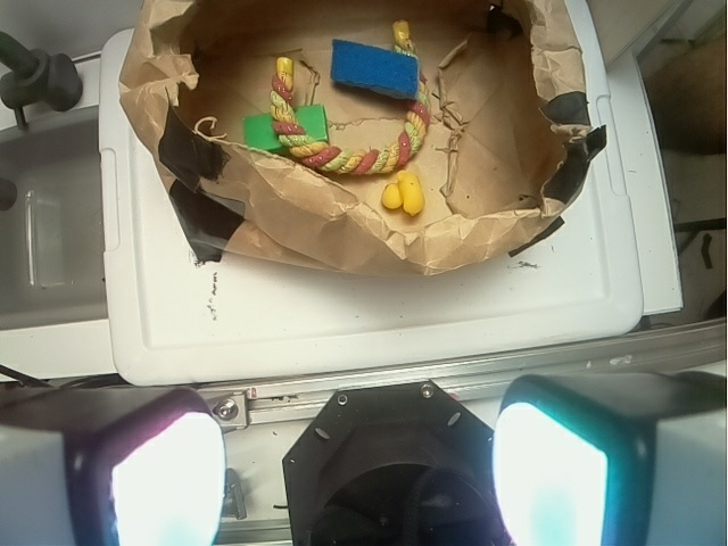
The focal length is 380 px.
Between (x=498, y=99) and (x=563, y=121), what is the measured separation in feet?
0.395

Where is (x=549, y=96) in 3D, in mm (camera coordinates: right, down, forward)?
(103, -93, 182)

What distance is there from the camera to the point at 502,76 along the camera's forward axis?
0.283 meters

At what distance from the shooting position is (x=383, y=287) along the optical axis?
283 mm

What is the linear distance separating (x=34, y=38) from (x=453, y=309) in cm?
41.0

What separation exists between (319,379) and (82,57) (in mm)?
342

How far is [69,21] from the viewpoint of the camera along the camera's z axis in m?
0.276

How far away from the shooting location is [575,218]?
0.936 ft

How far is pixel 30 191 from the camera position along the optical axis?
0.962 feet

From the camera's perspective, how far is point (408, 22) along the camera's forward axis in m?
0.292

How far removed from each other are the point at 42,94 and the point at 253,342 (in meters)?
0.264

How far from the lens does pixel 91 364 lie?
283mm

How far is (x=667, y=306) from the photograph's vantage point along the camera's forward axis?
0.922 feet

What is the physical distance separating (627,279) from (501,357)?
0.120m

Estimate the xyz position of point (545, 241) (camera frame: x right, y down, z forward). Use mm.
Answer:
(154, -29, 284)

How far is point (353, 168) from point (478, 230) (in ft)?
0.378

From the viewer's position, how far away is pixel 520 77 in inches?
10.83

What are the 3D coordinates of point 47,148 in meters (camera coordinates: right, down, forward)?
(-0.252, -0.110, 0.295)
